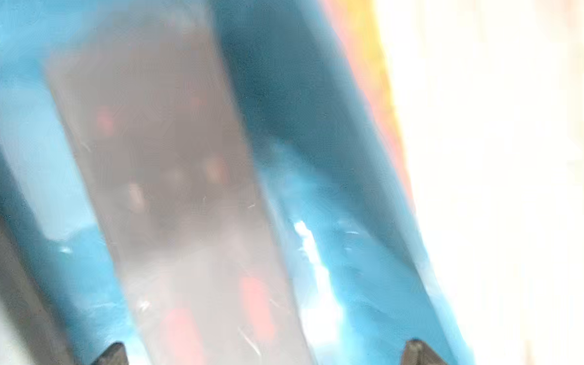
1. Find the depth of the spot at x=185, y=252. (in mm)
138
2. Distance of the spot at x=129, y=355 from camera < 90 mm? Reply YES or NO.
NO.
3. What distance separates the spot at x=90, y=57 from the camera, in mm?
121
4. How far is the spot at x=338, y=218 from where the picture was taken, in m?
0.169
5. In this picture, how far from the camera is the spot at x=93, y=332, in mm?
147
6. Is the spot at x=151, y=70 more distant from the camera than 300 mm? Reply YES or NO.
NO.
